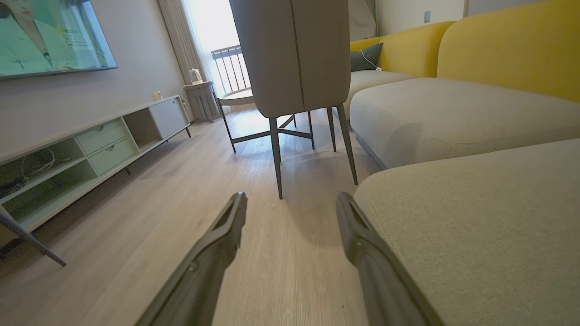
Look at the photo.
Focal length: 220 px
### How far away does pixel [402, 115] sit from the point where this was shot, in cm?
86.5 cm

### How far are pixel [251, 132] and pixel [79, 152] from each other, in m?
1.401 m

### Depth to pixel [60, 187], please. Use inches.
58.0 in

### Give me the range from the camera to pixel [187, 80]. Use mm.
3617 mm

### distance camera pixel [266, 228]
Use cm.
95.2 cm

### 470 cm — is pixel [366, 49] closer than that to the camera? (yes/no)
yes

